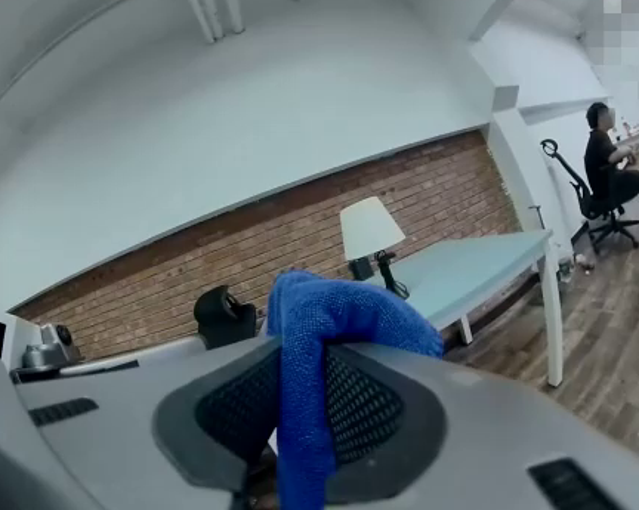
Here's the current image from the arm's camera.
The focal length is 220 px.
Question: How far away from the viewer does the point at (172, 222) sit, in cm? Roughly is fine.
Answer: 114cm

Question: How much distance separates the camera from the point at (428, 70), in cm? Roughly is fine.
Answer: 139cm

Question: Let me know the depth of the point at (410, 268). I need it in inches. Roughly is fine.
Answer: 45in

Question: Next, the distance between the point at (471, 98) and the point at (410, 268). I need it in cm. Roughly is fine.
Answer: 164cm

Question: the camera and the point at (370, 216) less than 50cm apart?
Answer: no

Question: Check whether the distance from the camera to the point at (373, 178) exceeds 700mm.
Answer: yes

